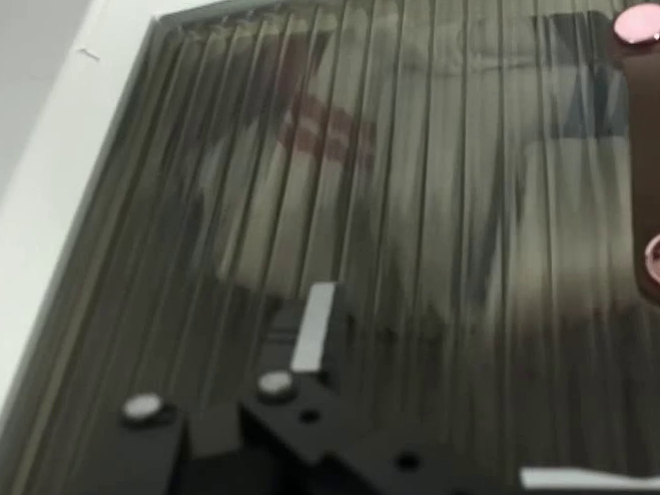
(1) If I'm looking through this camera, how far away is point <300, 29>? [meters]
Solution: 0.294 m.
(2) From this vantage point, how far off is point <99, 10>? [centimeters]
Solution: 32.6 cm.
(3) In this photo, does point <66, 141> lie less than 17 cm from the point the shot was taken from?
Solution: No.
